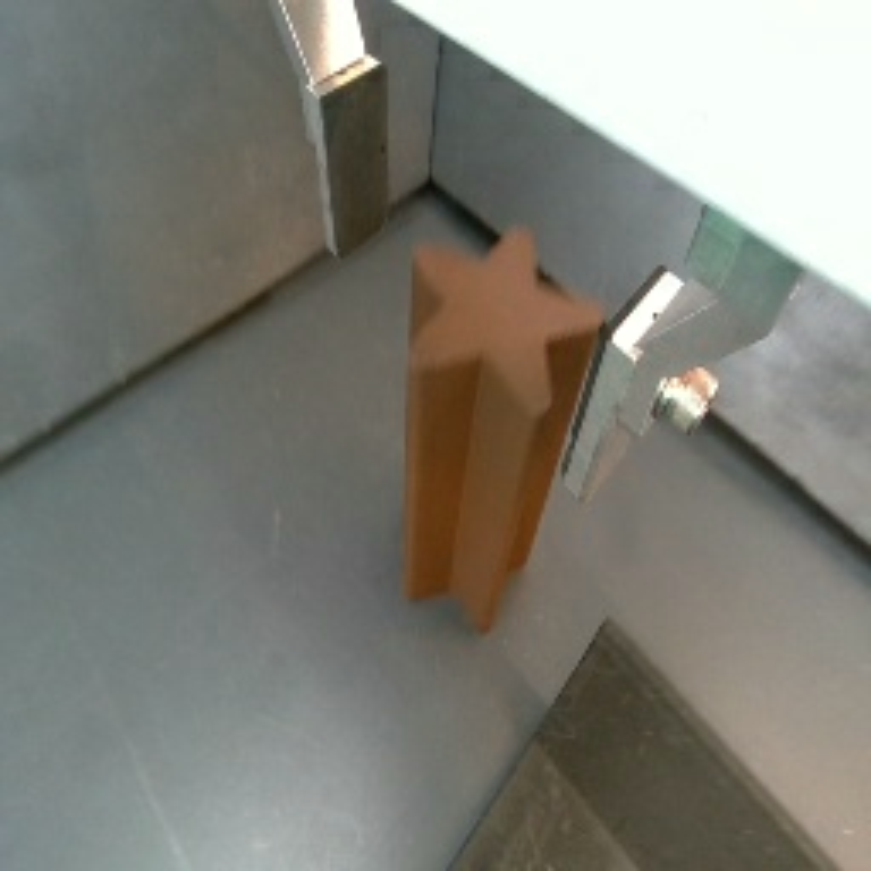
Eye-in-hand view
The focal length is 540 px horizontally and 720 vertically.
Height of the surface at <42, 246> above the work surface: 0.047 m
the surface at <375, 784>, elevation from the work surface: 0.000 m
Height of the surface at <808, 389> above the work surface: 0.031 m
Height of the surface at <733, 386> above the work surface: 0.020 m
